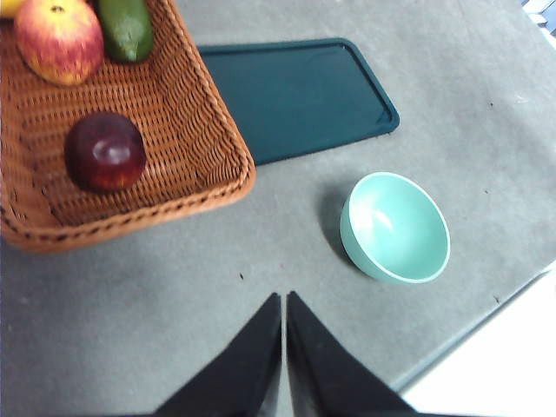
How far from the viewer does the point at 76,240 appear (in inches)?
10.77

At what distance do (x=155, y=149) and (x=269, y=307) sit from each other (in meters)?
0.31

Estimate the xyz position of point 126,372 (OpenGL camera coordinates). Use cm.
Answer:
(-12.1, -12.5, -30.4)

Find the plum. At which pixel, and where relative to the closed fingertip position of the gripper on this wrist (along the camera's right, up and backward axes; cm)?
(106,150), offset (-13.8, 7.4, -18.1)

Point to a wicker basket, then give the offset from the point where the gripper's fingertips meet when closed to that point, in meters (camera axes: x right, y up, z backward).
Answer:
[195,138], offset (-0.089, 0.099, -0.263)

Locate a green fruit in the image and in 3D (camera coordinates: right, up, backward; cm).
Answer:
[126, 27], at (-14.9, 17.1, -37.4)

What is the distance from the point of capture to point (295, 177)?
0.45 metres

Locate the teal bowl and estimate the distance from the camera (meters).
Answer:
(396, 228), 0.460 meters

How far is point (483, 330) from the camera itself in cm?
45.3

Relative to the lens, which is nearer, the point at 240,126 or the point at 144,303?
the point at 144,303

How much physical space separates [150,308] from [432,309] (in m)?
0.30

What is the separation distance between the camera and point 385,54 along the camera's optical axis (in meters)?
0.62

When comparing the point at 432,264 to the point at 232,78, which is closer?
the point at 432,264

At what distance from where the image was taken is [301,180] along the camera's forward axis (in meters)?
0.45

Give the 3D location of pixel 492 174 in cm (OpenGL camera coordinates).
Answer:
(30.8, 5.2, -59.0)

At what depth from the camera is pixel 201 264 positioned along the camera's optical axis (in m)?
0.36

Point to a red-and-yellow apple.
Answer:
[59, 39]

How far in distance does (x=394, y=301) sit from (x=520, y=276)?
209 millimetres

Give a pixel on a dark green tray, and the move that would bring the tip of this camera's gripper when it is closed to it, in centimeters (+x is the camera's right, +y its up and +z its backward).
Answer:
(295, 95), offset (1.3, 17.4, -37.9)

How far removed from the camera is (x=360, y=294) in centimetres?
41.3

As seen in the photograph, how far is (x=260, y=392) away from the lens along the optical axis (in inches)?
3.17

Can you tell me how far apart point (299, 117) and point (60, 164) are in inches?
10.49

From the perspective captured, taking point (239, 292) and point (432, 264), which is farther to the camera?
point (432, 264)
